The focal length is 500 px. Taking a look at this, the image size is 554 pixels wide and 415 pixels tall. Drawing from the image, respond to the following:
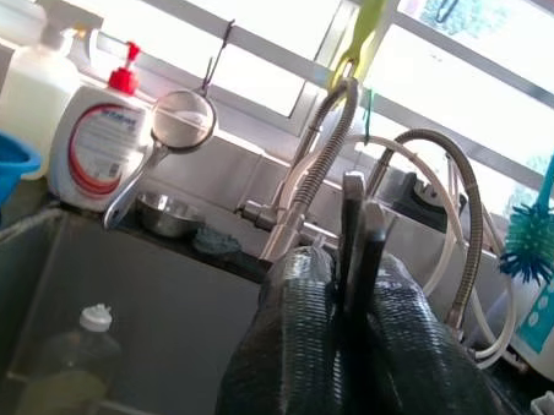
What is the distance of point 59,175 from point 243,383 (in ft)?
1.795

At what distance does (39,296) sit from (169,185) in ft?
0.642

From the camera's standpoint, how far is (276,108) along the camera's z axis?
2.349 feet

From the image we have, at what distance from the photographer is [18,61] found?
55.1 centimetres

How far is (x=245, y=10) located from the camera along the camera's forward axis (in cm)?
66.2

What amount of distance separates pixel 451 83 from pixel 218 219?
0.367m

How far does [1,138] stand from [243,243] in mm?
286

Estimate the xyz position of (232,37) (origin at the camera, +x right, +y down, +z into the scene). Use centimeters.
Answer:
(-5.6, -21.4, 63.2)

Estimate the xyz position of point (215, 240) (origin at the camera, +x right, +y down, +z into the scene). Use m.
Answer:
(-0.074, 0.040, 0.591)

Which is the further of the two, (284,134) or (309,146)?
(284,134)

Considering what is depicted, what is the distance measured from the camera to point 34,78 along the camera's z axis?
1.810 ft

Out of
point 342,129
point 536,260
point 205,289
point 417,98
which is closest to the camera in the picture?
point 342,129

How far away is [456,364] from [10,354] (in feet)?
1.967

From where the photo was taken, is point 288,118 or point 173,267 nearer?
point 173,267

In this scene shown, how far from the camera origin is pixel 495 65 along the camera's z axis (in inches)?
25.64

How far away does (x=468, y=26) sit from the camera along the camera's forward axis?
64.7cm

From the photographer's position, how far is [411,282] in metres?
0.074

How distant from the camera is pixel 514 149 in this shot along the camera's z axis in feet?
2.289

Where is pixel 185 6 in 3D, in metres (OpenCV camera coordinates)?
(-0.112, -0.246, 0.620)

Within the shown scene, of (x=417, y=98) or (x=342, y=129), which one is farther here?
(x=417, y=98)

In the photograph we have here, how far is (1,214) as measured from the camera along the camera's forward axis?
45.5 centimetres

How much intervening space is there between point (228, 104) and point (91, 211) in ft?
0.809

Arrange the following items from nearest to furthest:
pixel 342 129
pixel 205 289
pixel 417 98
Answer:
pixel 342 129 → pixel 205 289 → pixel 417 98
